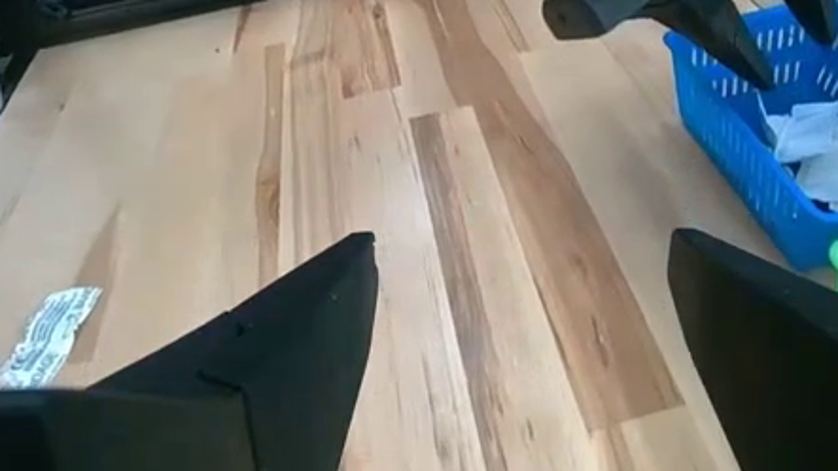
Horizontally, the gripper falls on this side of the white printed bandage packet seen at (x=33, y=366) in the photo: right
best vertical move in the frame to get away from the white printed bandage packet: up
